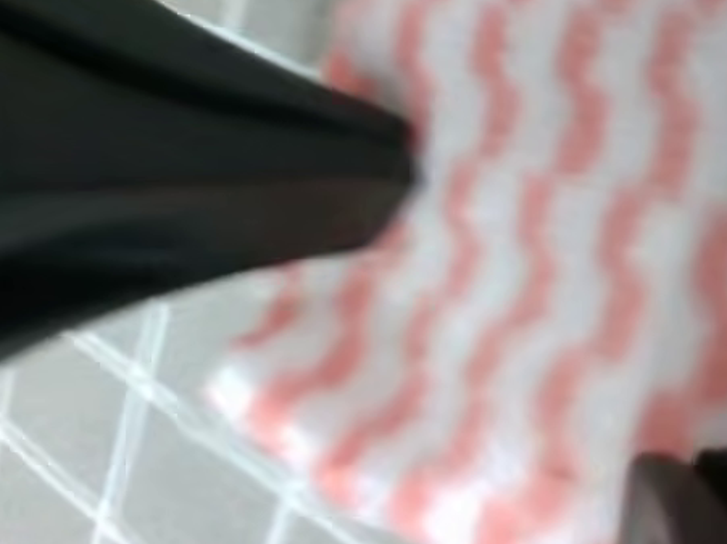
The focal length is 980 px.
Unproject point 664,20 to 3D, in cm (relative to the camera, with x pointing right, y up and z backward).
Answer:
(4.2, 3.5, -14.1)

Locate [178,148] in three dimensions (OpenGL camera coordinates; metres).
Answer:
(-0.025, 0.017, -0.133)

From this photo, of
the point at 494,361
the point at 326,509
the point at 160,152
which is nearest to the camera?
the point at 160,152

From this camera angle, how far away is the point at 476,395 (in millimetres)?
163

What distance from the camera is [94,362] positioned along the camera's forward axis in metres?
0.233

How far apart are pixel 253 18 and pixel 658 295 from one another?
9.3 cm

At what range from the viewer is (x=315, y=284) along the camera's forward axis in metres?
0.186

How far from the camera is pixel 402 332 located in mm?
174

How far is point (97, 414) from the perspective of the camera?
0.235 metres

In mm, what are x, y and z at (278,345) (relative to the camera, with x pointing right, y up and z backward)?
(-16, -14, -188)

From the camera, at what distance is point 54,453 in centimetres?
24.8

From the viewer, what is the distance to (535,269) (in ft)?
0.512

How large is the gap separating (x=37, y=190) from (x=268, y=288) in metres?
0.077

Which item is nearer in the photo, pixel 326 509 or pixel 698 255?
pixel 698 255

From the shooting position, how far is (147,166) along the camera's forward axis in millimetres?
131

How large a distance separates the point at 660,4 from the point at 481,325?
0.182 feet

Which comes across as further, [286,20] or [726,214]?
[286,20]

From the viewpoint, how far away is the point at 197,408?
0.700 feet

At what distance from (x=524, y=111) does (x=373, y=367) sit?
5.3 cm

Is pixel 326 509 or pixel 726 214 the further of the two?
pixel 326 509

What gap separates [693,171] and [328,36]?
0.071 meters

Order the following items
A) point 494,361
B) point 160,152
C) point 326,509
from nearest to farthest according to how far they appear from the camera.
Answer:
point 160,152, point 494,361, point 326,509
